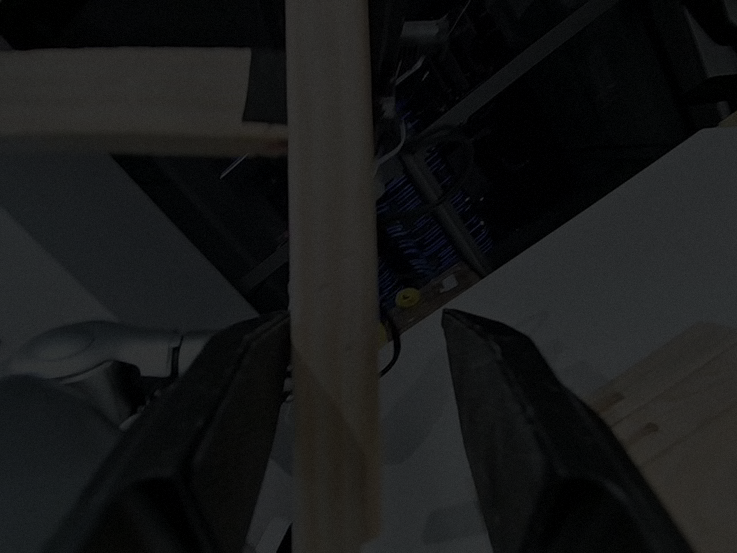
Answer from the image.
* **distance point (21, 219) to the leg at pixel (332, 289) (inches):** 46
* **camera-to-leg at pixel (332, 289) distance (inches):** 4
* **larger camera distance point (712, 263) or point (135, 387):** point (712, 263)
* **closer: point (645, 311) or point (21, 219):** point (645, 311)
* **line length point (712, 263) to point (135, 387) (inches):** 22
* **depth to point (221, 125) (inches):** 4
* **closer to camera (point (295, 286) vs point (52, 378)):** point (295, 286)
